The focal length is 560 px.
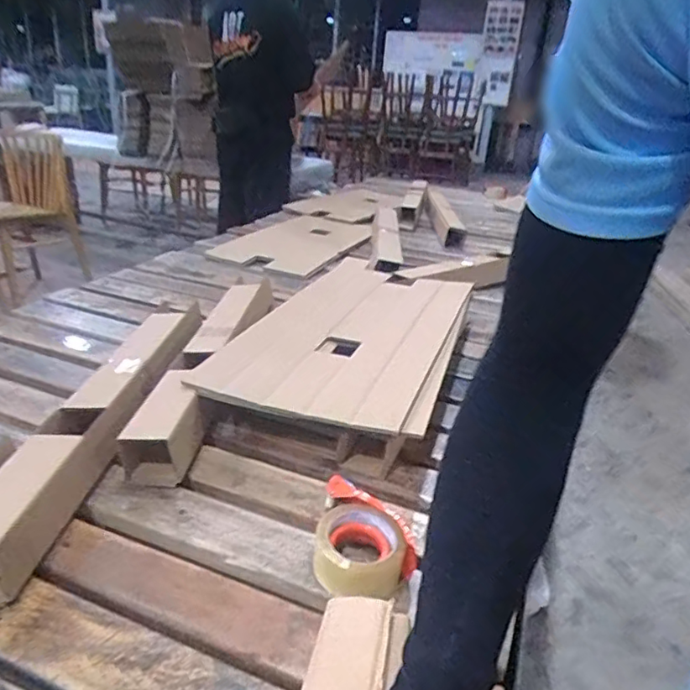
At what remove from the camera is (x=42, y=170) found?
235.5cm

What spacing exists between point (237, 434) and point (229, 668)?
15.85 inches

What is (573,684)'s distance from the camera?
1153 millimetres

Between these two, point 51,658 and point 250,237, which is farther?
point 250,237

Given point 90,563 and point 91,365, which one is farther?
point 91,365

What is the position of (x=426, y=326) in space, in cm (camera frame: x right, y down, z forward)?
(15.8, -3.5, 109.8)

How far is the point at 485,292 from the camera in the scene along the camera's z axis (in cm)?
147.0

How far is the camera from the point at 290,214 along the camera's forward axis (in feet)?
6.81

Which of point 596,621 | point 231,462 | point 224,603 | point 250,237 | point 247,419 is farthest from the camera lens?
point 250,237

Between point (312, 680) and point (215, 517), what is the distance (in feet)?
1.00

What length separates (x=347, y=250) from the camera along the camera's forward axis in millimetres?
1783

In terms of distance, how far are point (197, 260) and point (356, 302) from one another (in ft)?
2.14

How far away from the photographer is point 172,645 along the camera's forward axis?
56.0 centimetres

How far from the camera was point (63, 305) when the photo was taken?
1297 millimetres

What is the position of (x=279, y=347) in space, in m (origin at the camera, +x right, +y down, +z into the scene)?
(-0.115, 0.004, 0.980)

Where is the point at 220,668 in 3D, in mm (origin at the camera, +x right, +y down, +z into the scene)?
(-120, 312, 543)

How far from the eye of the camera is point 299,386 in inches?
34.43

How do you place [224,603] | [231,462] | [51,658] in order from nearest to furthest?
[51,658] → [224,603] → [231,462]

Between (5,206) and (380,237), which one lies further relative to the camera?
(5,206)

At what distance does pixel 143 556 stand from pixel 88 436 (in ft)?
0.59

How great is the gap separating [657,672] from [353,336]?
3.317 ft

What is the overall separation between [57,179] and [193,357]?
6.739 feet

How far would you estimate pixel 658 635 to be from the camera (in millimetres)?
1298
